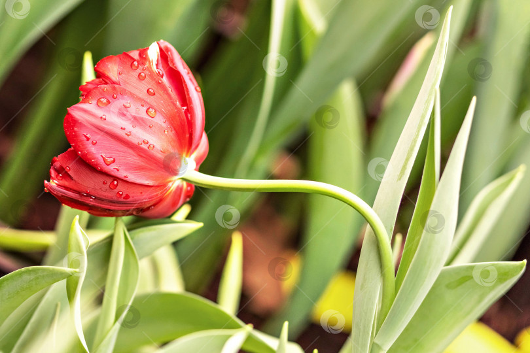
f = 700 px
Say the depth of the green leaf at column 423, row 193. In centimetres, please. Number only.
31.5
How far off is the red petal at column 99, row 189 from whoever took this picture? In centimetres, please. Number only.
27.7
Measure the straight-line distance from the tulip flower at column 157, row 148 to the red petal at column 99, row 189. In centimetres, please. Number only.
2.8
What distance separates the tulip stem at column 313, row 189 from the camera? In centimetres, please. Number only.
27.8
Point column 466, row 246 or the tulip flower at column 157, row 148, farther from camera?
point column 466, row 246
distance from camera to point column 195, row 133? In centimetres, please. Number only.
29.0
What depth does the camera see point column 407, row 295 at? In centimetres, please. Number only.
29.6
